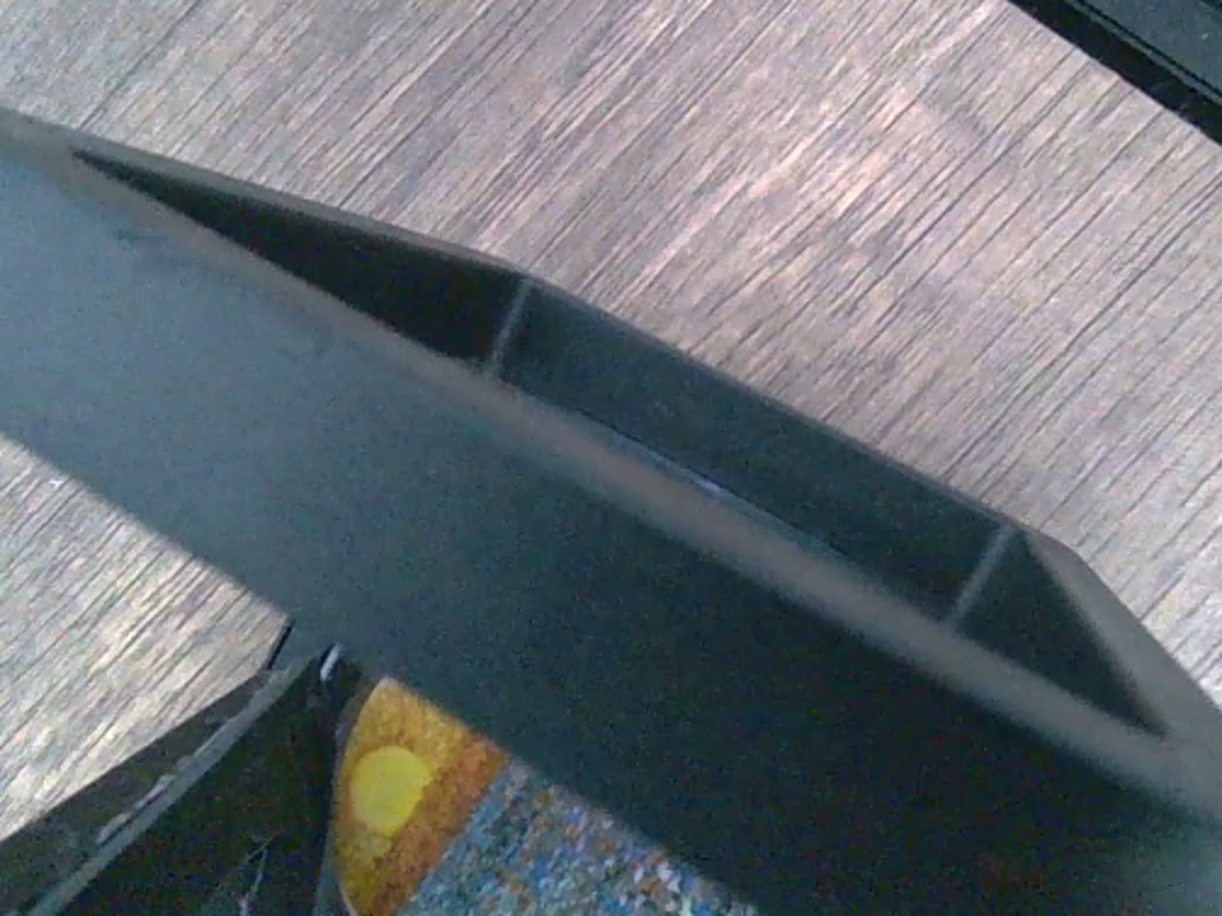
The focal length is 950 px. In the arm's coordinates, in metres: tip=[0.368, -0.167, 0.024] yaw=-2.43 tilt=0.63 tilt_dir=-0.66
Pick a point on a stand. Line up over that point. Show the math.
Stand: pixel (662, 543)
Spot straight below the gripper: (731, 724)
Offset right in the picture: about 0.007 m (as if seen from straight overhead; perspective puts the point's pixel left of the landing spot)
Offset up in the picture: about 0.018 m
Picture right, in the arm's axes = (cos(yaw), sin(yaw)) = (cos(-2.43), sin(-2.43)) = (-0.757, -0.653)
Picture up, in the arm's axes = (-sin(yaw), cos(yaw)) = (0.653, -0.757)
Move = offset right * picture right + offset up * picture up = 0.007 * (-0.757, -0.653) + 0.018 * (0.653, -0.757) = (0.006, -0.018) m
Goal = tip + move = (0.368, -0.167) + (0.006, -0.018) = (0.374, -0.185) m
Distance to move = sqrt(0.006^2 + (-0.018)^2) = 0.019 m
Lined up already (within 0.02 m)? 0.019 < 0.02, so yes
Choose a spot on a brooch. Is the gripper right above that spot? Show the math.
Brooch: pixel (482, 866)
Spot straight below the gripper: (731, 724)
Offset right in the picture: about -0.022 m
Offset up in the picture: about -0.012 m
Picture right, in the arm's axes = (cos(yaw), sin(yaw)) = (cos(-2.43), sin(-2.43)) = (-0.757, -0.653)
Picture up, in the arm's axes = (-sin(yaw), cos(yaw)) = (0.653, -0.757)
Move = offset right * picture right + offset up * picture up = -0.022 * (-0.757, -0.653) + (-0.012) * (0.653, -0.757) = (0.009, 0.023) m
Goal = tip + move = (0.368, -0.167) + (0.009, 0.023) = (0.377, -0.144) m
Distance to move = sqrt(0.009^2 + 0.023^2) = 0.025 m
Lined up (within 0.02 m)? 0.025 >= 0.02, so no
